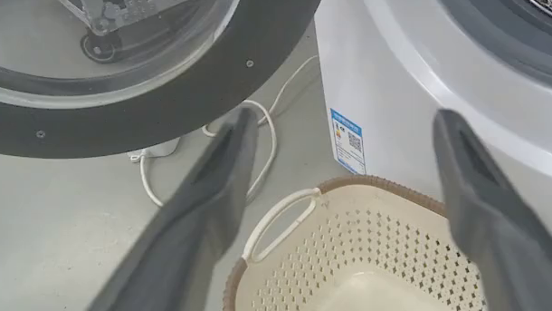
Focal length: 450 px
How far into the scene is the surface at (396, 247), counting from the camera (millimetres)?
Approximately 557 mm.

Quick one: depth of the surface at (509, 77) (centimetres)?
The depth is 37.8 cm.

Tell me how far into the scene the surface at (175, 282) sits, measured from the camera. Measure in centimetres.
About 7.3 cm.

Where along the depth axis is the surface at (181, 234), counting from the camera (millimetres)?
It's about 80 mm away.

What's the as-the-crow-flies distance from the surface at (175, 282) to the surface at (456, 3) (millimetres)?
Just about 401 mm.

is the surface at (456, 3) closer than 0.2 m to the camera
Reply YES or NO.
NO.

